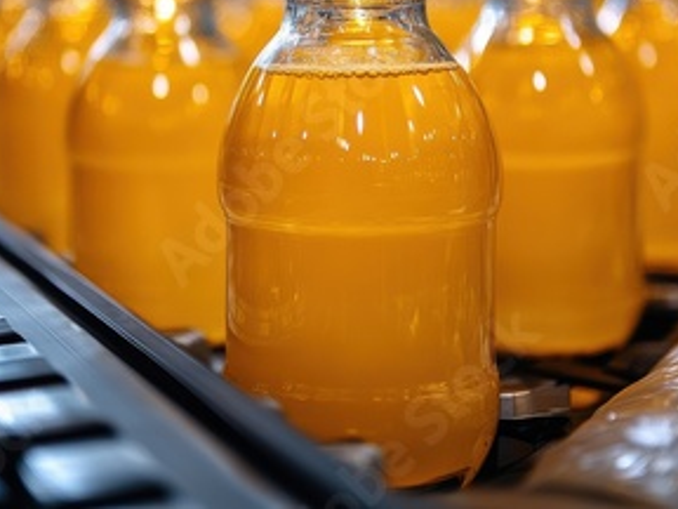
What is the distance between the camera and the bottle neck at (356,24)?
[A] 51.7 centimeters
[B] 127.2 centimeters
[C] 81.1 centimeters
[A] 51.7 centimeters
